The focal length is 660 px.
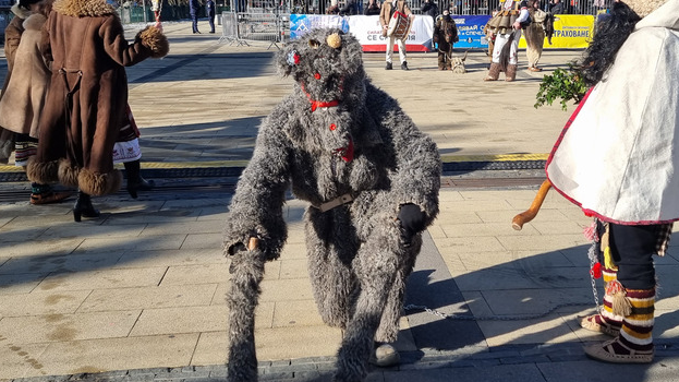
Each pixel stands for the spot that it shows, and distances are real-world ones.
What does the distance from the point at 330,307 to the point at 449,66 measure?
1396cm

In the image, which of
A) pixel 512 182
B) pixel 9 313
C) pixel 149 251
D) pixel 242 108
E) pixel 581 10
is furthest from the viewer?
pixel 581 10

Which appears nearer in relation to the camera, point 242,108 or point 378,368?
point 378,368

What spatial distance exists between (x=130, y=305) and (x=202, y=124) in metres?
5.81

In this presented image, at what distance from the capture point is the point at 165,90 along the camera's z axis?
13.3 meters

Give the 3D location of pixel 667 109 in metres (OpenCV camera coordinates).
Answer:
(1.40, -0.34, 2.67)

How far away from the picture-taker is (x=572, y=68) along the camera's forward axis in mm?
2893

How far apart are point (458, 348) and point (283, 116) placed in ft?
4.64

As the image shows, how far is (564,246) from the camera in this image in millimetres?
4586

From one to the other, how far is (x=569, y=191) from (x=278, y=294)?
1839mm

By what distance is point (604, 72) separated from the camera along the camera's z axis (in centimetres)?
277

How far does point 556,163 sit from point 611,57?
0.55 m

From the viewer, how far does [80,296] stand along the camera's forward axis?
4.06m

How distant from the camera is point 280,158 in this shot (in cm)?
294

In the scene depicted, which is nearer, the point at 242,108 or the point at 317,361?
the point at 317,361

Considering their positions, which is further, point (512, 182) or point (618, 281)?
point (512, 182)

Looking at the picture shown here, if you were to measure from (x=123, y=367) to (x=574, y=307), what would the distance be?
7.76 ft

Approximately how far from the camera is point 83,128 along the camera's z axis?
4.91m

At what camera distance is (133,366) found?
3248 millimetres

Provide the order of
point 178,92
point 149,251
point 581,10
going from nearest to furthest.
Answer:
point 149,251 → point 178,92 → point 581,10

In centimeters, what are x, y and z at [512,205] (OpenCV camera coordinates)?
(147, 13, 548)

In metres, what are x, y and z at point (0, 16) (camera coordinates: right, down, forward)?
(-13.07, -6.80, 26.92)

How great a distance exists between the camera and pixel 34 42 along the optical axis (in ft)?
18.4
